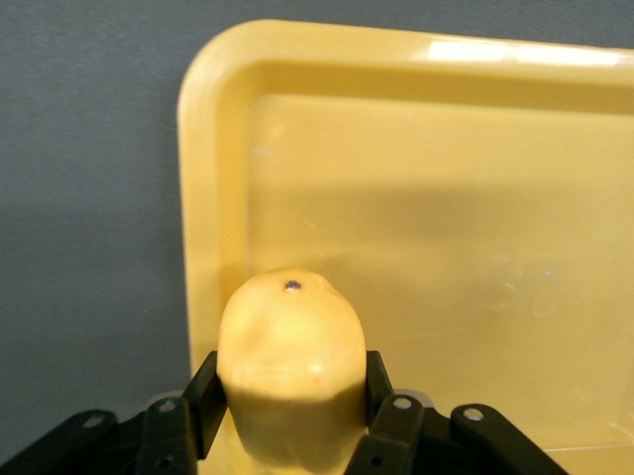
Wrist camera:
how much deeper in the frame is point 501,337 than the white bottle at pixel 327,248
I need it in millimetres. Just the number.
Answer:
not visible
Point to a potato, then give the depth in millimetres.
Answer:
290,376, 129 millimeters
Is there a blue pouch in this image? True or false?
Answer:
false
